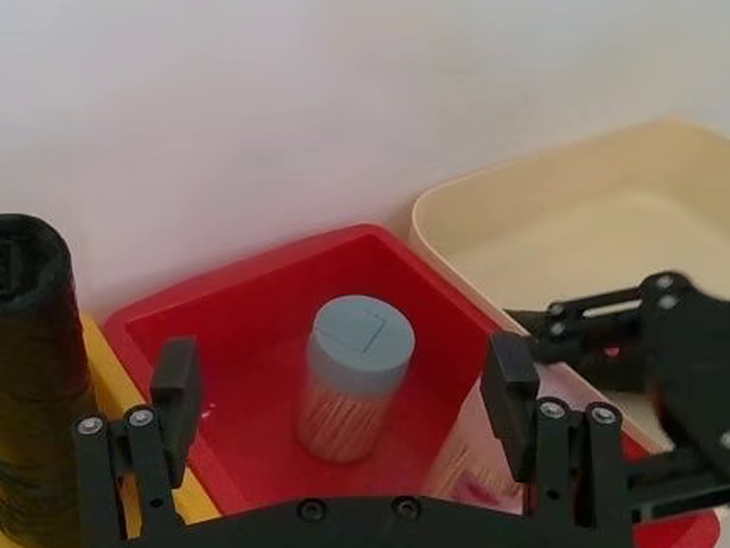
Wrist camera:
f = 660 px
the spot at (221,93) distance from lens: 0.302m
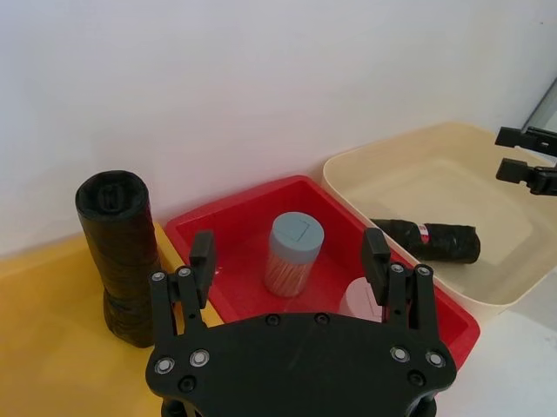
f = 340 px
the broad plate at (235,278) distance from lens: 0.374m
